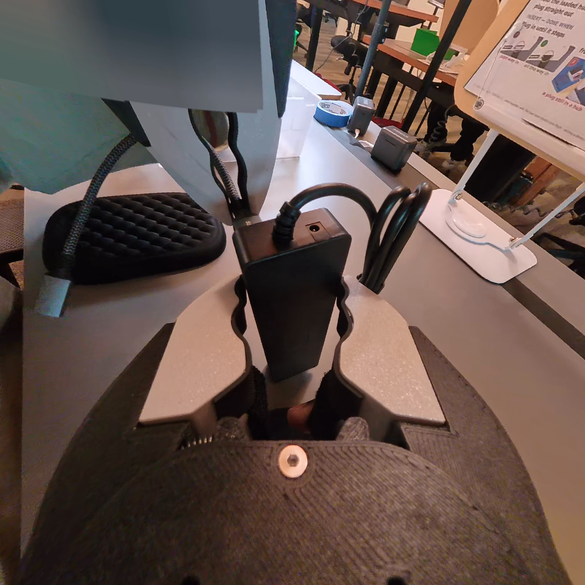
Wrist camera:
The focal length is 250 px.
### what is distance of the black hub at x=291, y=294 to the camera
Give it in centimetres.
11.3

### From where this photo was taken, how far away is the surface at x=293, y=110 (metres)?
0.413

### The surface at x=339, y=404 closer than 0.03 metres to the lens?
no

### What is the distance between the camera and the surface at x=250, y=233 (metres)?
0.097

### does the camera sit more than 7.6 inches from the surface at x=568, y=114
yes

